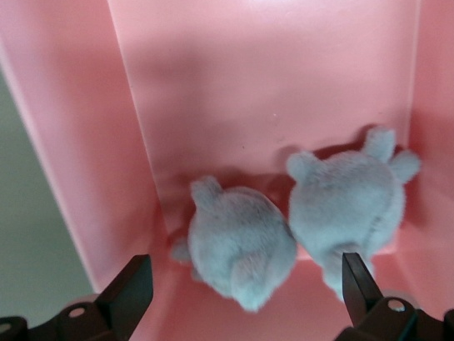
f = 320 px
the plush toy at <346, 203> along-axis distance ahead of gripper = 5.5 cm
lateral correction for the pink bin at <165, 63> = Left
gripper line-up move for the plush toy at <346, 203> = Right by 6.4 cm; up by 1.2 cm
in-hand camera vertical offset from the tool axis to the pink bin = Up by 10.9 cm
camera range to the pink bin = 24.0 cm
